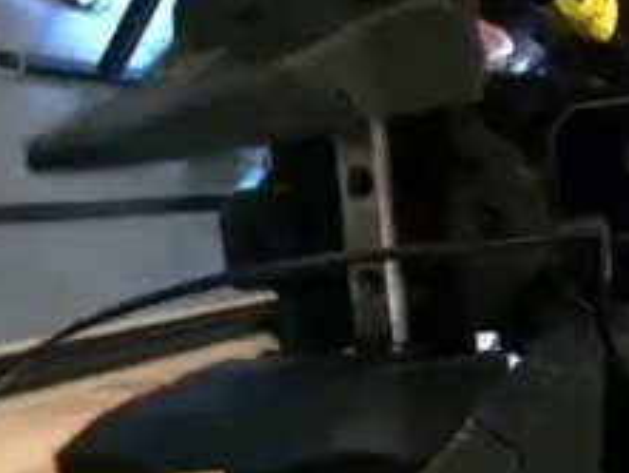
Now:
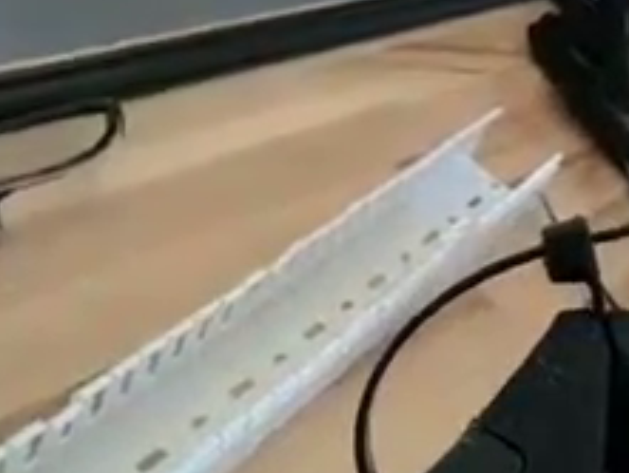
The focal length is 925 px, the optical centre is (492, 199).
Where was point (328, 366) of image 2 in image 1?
out of view
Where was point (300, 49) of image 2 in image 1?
out of view
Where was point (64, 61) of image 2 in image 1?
out of view
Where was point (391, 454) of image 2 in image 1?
out of view
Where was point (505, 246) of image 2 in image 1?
out of view
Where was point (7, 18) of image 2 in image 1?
out of view
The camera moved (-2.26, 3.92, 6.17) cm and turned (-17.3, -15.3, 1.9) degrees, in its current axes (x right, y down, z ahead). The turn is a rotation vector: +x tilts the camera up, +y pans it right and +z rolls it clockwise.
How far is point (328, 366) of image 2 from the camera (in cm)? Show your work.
Match in image 1: out of view, so can't triangulate
Estimated depth ≈ 43.4 cm
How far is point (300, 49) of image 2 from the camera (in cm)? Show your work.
Match in image 1: out of view, so can't triangulate
Estimated depth ≈ 61.4 cm
